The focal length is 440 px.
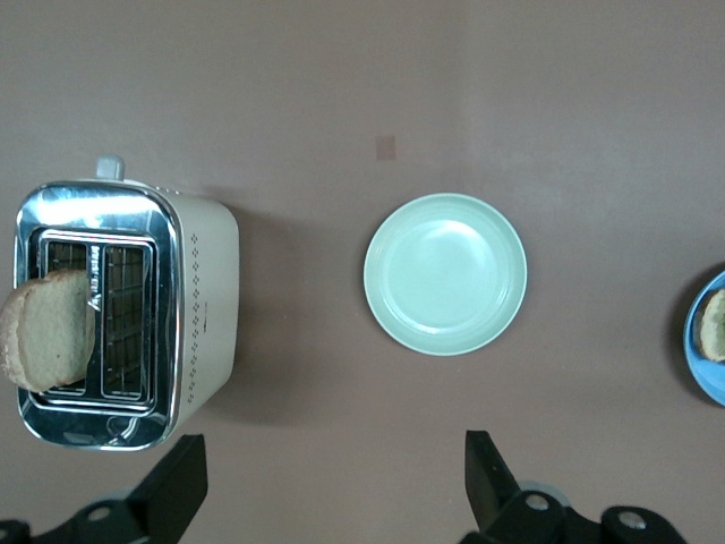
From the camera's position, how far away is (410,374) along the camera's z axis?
571 mm

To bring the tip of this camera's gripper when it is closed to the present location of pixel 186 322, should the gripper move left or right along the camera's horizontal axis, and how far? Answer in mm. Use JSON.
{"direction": "left", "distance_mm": 155}

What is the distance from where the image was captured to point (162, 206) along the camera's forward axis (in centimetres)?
38.0

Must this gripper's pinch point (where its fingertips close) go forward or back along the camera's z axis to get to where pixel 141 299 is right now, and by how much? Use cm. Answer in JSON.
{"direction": "forward", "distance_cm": 22.6}

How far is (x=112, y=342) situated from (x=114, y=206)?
125 millimetres

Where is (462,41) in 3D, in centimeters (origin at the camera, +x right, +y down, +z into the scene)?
(11.8, -28.8, 53.2)

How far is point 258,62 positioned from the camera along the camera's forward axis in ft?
1.774

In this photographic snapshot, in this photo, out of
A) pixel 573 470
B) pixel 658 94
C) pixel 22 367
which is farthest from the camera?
pixel 573 470

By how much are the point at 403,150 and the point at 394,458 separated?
0.401 meters

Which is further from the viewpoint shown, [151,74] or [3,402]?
[3,402]

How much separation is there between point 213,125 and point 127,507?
0.523 meters

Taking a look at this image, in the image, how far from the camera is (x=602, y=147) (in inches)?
21.23

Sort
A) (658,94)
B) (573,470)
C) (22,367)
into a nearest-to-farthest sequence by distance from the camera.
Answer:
(22,367) < (658,94) < (573,470)

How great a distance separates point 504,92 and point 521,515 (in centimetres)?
53.6

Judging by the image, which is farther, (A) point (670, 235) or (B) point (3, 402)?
(B) point (3, 402)

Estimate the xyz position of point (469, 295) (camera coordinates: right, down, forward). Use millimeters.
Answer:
(130, 23, 551)

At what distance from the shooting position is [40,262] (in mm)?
388

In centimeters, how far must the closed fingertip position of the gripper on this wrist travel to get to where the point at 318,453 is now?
45.9

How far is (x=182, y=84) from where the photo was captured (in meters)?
0.546

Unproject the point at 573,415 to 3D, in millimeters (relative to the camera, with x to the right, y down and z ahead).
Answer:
(272, 181, 570)

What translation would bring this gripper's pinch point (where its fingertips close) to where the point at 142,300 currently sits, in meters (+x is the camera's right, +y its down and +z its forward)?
(-0.190, -0.041, 0.227)

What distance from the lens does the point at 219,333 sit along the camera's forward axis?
1.609 feet

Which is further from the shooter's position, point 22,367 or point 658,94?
point 658,94

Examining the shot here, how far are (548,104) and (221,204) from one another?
0.421 metres

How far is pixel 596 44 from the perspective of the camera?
0.528m

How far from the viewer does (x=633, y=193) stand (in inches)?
21.38

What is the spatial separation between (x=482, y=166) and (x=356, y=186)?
0.158 metres
